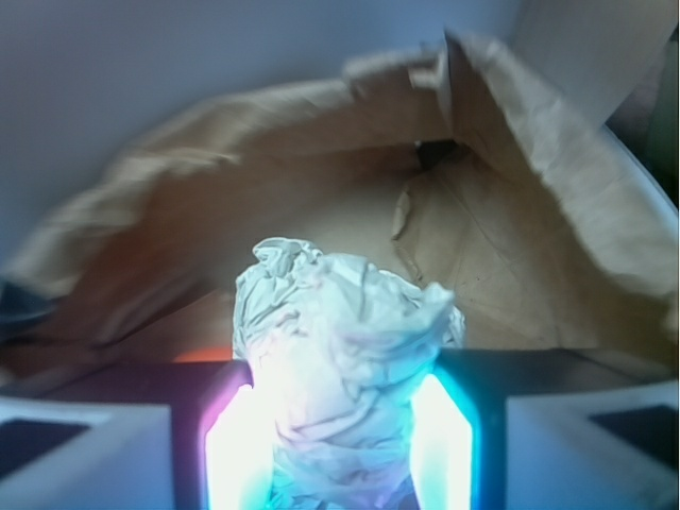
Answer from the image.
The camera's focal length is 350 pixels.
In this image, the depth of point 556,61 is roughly 18.6 cm.
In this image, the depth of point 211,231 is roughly 21.3 cm.
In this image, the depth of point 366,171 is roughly 22.6 cm.
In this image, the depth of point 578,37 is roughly 16.5 cm.
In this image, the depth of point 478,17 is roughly 18.9 cm.
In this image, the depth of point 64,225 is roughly 12.3 cm.
